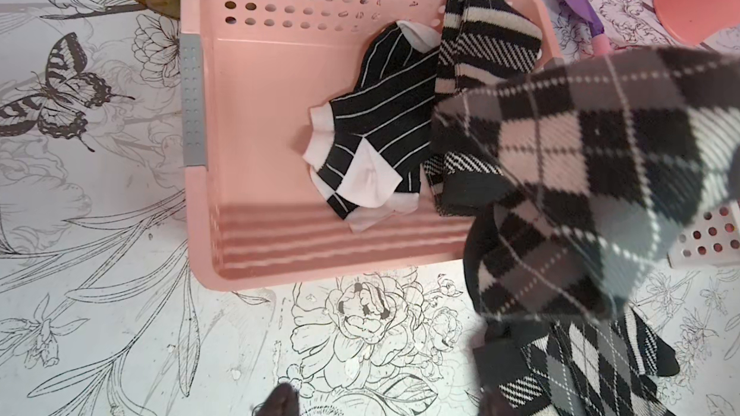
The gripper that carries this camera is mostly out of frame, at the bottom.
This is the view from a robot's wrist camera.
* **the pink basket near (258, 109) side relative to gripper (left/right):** left
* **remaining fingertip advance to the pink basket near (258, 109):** 25cm
